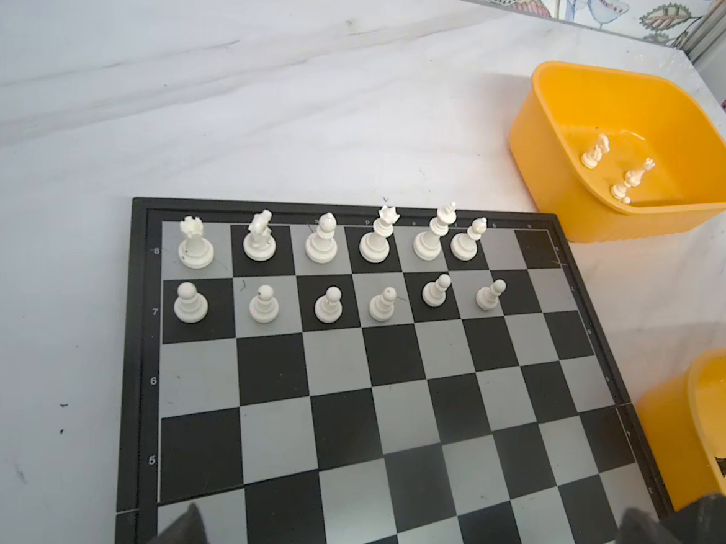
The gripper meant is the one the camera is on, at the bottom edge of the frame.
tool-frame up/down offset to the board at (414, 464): 4 inches down
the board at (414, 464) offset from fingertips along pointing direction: 4 inches
